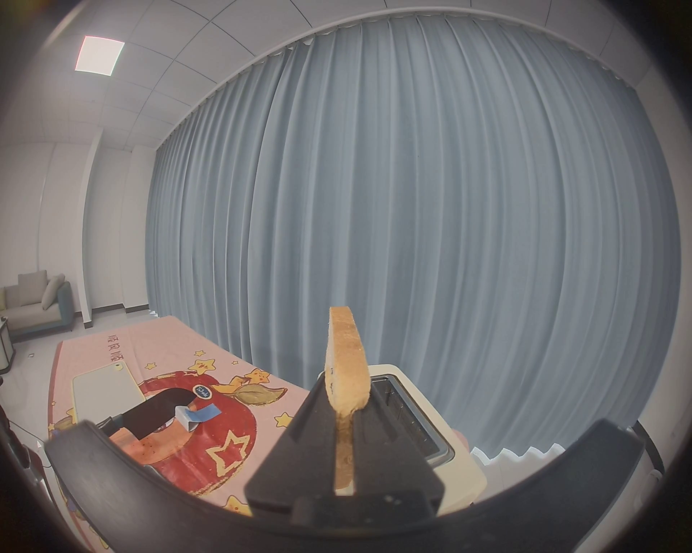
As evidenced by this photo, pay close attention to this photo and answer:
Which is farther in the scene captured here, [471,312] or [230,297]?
[230,297]

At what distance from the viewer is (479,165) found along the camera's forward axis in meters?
0.607

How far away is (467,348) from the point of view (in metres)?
0.697

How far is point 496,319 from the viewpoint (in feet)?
2.137

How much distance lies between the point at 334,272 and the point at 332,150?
62.1cm

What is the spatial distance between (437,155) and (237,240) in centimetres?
122.0

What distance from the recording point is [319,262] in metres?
0.911

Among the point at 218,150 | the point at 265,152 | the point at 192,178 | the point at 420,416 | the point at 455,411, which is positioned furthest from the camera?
the point at 192,178

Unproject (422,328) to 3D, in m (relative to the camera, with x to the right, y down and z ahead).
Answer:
(0.328, 0.223, 0.755)

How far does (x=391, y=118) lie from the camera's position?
69.1cm

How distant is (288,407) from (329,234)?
28.56 inches

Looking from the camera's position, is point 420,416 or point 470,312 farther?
point 470,312

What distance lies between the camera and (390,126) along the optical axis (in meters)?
0.711

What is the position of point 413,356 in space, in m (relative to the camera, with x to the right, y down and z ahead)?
(0.306, 0.367, 0.783)

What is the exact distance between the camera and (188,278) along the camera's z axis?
1473 millimetres

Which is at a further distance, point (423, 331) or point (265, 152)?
point (265, 152)

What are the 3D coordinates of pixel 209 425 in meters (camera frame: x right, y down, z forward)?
(-0.262, 0.287, 0.247)

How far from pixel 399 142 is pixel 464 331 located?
0.880 metres

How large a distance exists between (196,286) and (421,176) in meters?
1.898

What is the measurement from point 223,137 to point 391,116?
1.397 meters

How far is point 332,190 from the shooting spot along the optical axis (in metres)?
0.858

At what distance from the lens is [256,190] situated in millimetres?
994

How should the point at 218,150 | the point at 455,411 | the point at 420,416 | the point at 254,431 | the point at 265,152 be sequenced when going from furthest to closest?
the point at 218,150, the point at 265,152, the point at 455,411, the point at 254,431, the point at 420,416
